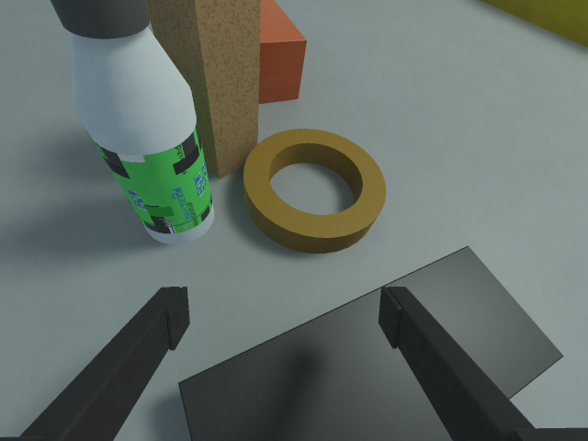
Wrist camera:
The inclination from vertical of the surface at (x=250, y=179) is 90 deg.
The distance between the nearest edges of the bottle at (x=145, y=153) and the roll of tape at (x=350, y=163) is 1.0 in.
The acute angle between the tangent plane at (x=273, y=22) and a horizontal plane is 0 deg.
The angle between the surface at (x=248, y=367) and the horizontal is 0 deg.
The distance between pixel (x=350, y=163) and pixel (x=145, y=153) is 6.4 in.
